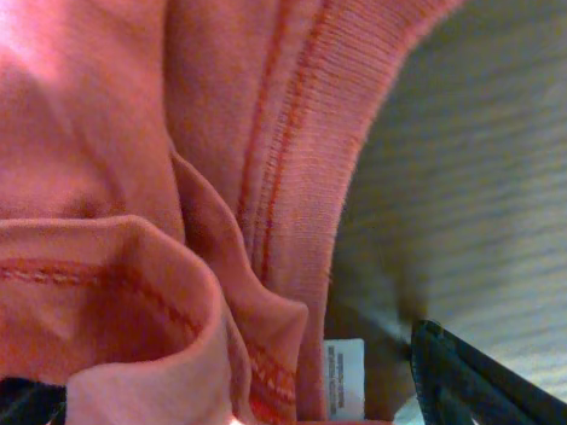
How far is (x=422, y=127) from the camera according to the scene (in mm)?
81

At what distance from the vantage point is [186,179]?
0.251 ft

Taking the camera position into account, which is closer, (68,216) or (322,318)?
(68,216)

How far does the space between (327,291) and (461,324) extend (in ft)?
0.114

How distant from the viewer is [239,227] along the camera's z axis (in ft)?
0.270

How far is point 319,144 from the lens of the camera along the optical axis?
0.258ft

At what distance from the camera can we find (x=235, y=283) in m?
0.079

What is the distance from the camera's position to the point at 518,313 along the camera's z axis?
0.096 m

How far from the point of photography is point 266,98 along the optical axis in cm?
7.6

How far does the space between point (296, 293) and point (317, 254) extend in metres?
0.010

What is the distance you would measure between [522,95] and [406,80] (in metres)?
0.023

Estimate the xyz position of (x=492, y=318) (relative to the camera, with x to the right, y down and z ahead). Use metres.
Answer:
(0.049, 0.025, 0.096)

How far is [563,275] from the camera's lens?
93 mm

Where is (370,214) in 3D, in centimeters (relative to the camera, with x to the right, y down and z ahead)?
(1.9, 0.0, 8.6)

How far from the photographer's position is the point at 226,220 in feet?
0.255

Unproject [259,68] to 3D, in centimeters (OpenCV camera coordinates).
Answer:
(-0.5, -2.8, 7.5)

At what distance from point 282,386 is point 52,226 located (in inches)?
2.28

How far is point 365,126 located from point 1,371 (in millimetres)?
83
